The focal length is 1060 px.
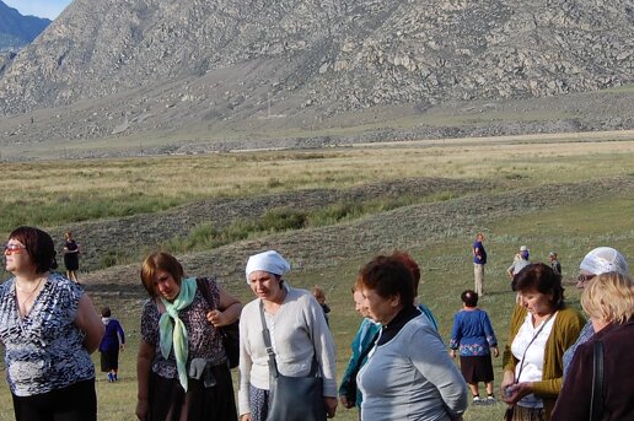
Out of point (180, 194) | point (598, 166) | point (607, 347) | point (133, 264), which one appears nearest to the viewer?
point (607, 347)

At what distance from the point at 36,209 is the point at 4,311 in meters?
38.9

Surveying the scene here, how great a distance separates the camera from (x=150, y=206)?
43.8 metres

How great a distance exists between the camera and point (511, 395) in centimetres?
539

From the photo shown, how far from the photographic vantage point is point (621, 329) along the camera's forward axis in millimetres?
4176

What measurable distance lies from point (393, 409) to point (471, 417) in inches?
300

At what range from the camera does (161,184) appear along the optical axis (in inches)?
2229

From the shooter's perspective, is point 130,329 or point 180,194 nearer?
point 130,329

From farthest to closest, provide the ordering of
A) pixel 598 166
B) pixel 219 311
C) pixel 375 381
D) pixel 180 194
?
1. pixel 598 166
2. pixel 180 194
3. pixel 219 311
4. pixel 375 381

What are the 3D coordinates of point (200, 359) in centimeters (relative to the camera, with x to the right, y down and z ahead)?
(-69, 89, 632)

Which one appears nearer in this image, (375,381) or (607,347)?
(607,347)

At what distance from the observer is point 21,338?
5832mm

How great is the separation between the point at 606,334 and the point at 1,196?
48.0 m

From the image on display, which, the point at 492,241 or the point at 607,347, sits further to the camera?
the point at 492,241

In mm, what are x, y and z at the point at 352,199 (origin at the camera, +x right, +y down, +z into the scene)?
(1461, -447, 43557)

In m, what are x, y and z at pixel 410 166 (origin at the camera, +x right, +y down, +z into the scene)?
(6.04, -2.82, 67.44)

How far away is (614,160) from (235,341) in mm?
61902

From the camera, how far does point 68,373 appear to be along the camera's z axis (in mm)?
5875

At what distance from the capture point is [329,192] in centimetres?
4483

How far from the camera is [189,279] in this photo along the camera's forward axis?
6.23m

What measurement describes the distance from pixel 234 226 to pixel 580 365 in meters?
33.4

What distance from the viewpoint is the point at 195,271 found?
2873cm

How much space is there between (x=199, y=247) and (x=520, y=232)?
411 inches
